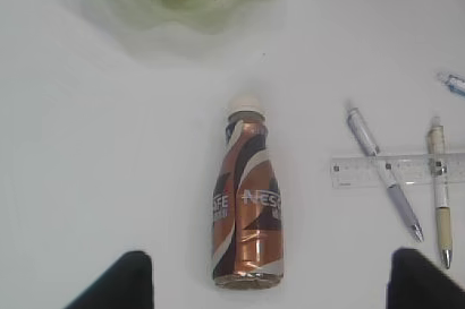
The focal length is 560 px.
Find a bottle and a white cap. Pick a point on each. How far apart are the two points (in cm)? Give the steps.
Bottle: pixel (248, 206), depth ≈ 43.5 cm
White cap: pixel (245, 102), depth ≈ 48.8 cm
Difference across the image ≈ 8.6 cm
Depth difference = 48.8 - 43.5 = 5.3 cm
Total distance = √(difference across the image² + depth difference²) = √(8.6² + 5.3²) = 10.1 cm
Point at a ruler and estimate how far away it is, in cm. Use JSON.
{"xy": [356, 172], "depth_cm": 51.7}
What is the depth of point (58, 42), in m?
0.53
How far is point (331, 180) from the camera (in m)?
0.51
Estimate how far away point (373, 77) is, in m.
0.56
